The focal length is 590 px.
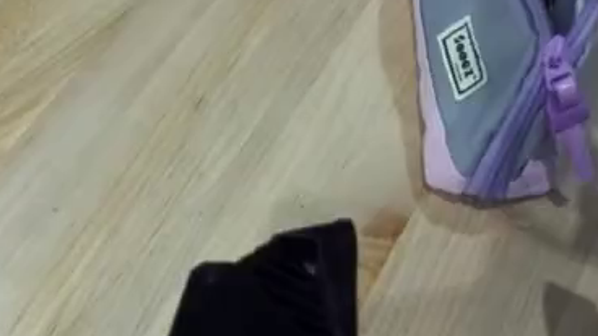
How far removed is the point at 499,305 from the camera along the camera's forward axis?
0.950ft

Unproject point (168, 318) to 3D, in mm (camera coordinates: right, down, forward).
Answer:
(-67, 78, 311)

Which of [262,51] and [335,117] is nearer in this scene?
[335,117]

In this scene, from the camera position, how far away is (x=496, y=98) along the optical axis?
0.266 metres

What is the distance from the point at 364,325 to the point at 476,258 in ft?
0.224

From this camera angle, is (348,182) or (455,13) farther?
(348,182)

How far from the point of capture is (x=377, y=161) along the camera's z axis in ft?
1.097

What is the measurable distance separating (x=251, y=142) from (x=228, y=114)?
24 millimetres

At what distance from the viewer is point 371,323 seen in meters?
0.295

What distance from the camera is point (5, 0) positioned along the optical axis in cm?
42.4

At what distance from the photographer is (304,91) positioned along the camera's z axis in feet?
1.185

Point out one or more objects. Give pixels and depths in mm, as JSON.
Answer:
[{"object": "bag", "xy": [504, 51], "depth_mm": 262}]

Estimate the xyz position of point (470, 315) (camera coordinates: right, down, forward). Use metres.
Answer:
(0.087, 0.075, 0.290)

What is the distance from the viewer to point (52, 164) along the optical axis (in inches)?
14.22

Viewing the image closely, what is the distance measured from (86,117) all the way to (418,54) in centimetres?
20.2

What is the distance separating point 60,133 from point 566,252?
298 millimetres

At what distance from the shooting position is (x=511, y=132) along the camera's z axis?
26.2 centimetres

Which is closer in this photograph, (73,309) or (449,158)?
(449,158)
